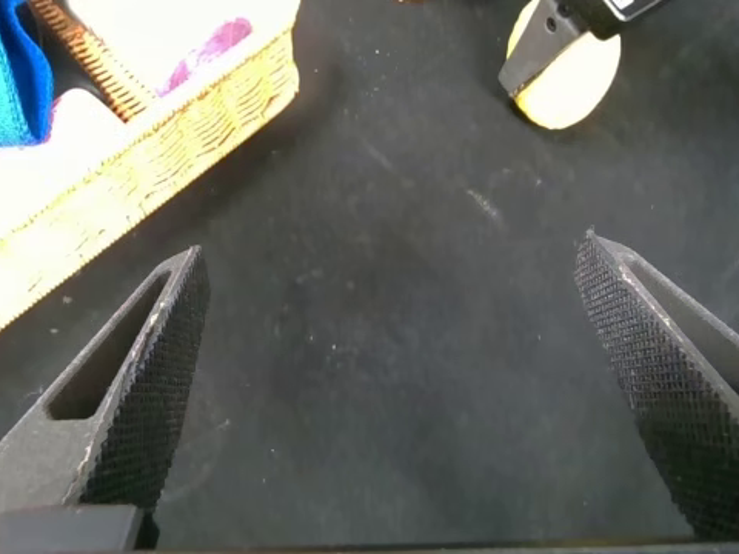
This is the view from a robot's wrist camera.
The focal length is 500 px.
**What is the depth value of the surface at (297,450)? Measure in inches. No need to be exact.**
around 10 in

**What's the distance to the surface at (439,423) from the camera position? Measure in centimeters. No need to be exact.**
around 25 cm

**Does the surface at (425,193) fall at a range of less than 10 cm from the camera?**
no

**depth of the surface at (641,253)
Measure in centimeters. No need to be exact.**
around 30 cm

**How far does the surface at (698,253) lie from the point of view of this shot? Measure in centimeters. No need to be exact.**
around 30 cm

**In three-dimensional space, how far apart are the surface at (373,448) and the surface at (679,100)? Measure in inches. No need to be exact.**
around 12 in

